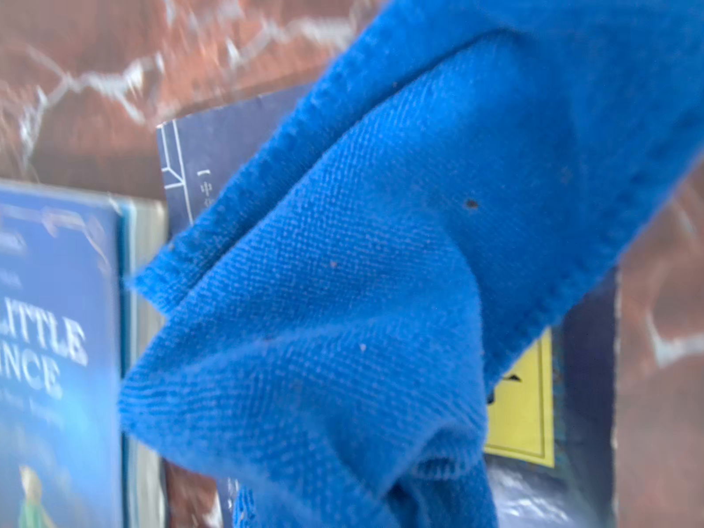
[request] What's the depth to the surface at (421, 158) (millimeters)? Number only.
[reply] 73
[request] What's the length of the vector from the surface at (450, 96) to the surface at (421, 158) (millimeters)? Number only.
[reply] 15
[request] Report the depth value at the surface at (529, 130). [millimeters] Number only.
[reply] 72
[request] What's the extra depth of the surface at (98, 254) beyond the surface at (296, 220) (millimeters)? Number only.
[reply] 34
[request] What depth does the camera see the surface at (489, 446) at (millimeters)? Number only.
[reply] 88
[request] Depth of the surface at (580, 466) from the viewer (millimeters)? Number only.
[reply] 83
[request] What's the camera depth reading for the surface at (450, 96) (millimeters)? Number only.
[reply] 71
